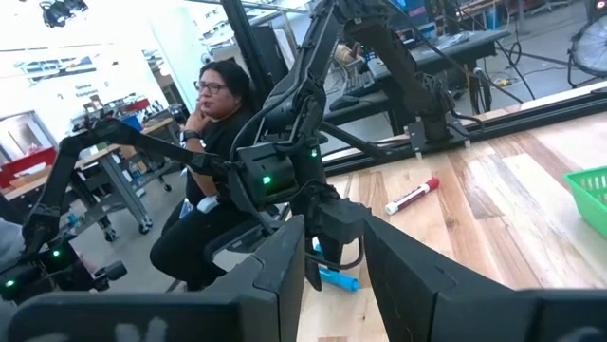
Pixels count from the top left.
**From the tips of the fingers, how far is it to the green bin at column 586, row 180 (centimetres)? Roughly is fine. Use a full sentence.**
From the end effector fingertips to the green bin it is 45 cm.

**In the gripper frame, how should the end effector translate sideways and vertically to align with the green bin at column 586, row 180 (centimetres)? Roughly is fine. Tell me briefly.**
The gripper should go 35 cm right and 9 cm down.

